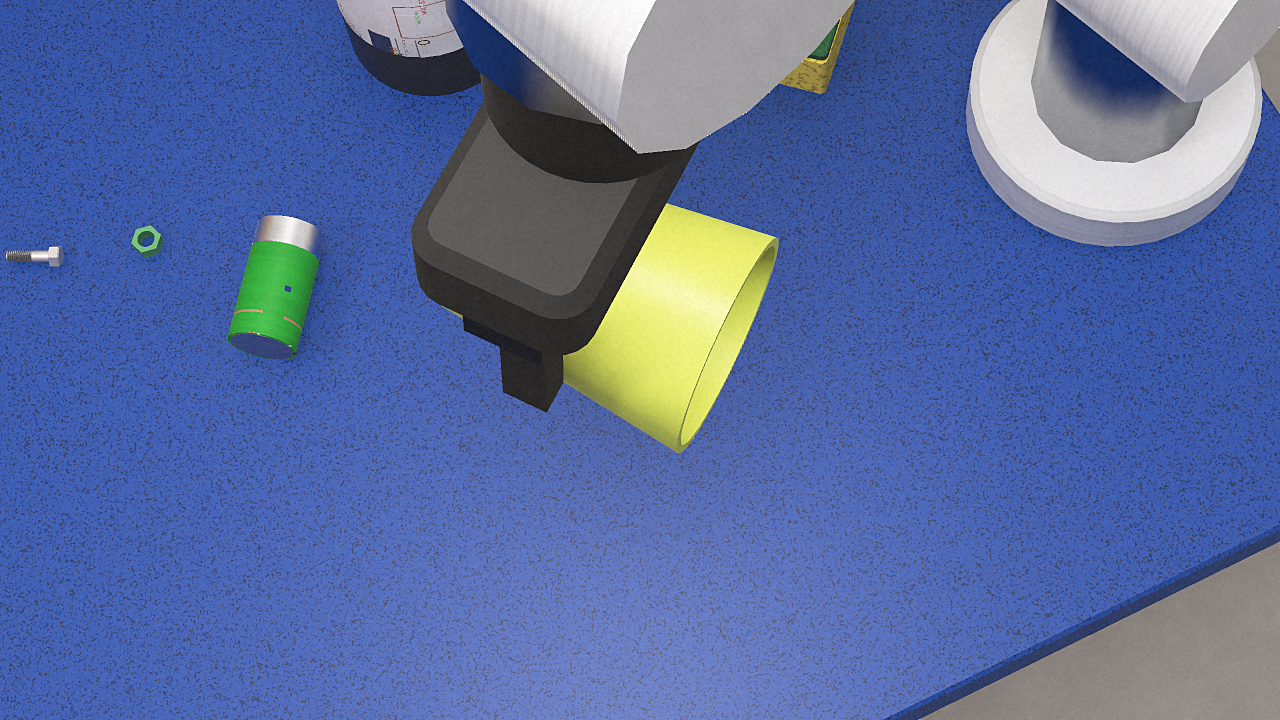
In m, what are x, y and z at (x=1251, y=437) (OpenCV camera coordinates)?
(0.281, 0.036, 1.089)

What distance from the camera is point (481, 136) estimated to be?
644mm

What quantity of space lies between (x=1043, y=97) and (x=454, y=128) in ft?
0.94

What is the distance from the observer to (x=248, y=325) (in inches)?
43.36

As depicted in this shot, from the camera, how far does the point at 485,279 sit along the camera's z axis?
63.1 centimetres

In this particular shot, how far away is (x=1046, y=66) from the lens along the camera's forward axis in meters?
1.08

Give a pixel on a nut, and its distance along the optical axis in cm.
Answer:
(142, 236), 115.4 cm

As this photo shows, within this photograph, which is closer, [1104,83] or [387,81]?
[1104,83]

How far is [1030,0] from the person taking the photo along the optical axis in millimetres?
1139

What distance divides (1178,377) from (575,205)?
53.9 centimetres

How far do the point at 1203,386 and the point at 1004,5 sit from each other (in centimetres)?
21.9

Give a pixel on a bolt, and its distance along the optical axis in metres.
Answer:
[38,256], 1.148 metres

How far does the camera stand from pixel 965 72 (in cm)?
116.6

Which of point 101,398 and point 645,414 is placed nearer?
point 645,414

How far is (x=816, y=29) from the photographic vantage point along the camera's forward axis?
0.56 metres

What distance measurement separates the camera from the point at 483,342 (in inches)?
44.38

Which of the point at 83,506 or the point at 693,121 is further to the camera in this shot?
the point at 83,506

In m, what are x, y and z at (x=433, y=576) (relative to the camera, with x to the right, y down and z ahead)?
(-0.094, 0.099, 1.086)

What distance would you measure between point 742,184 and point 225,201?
253 millimetres
